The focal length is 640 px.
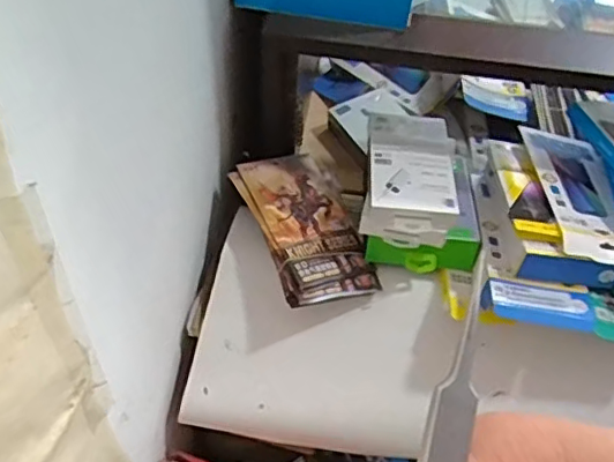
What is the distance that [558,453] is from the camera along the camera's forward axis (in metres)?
0.126

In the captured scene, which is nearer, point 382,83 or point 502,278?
point 502,278

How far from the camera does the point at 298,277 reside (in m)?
0.780

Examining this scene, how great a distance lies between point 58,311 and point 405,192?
443mm

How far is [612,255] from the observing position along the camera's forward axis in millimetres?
755

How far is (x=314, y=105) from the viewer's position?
3.644 ft

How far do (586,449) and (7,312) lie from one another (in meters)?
0.354

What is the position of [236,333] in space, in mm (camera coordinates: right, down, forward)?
(-92, 132, 831)

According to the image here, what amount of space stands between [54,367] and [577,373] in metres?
0.634

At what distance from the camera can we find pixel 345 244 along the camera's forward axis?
0.829m

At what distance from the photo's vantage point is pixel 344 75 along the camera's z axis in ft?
3.650

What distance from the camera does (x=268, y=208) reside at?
82.5 centimetres

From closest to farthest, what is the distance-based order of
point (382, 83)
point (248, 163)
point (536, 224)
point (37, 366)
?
1. point (37, 366)
2. point (536, 224)
3. point (248, 163)
4. point (382, 83)

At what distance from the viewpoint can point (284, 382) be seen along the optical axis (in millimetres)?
822

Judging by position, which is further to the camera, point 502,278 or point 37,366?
point 502,278

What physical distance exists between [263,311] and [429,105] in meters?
0.461

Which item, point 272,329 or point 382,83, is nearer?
point 272,329

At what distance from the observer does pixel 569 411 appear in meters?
0.798

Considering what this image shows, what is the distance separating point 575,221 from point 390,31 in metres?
0.320

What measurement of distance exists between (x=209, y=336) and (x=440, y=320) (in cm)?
29.4

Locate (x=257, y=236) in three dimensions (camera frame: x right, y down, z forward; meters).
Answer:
(-0.064, 0.007, 0.841)

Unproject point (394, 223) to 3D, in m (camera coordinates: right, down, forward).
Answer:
(0.104, -0.009, 0.769)

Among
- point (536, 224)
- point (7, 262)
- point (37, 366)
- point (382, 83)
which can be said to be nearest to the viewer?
point (7, 262)
